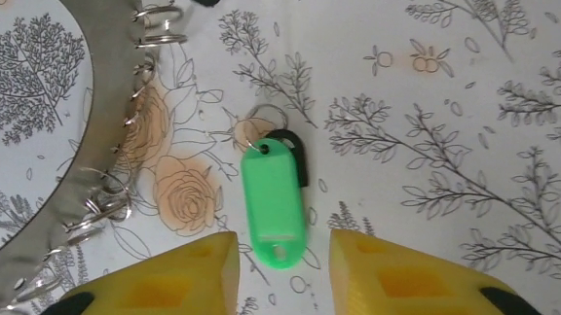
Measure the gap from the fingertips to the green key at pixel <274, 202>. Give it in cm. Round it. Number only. 5
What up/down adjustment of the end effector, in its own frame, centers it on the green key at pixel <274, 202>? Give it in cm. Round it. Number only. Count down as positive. 2
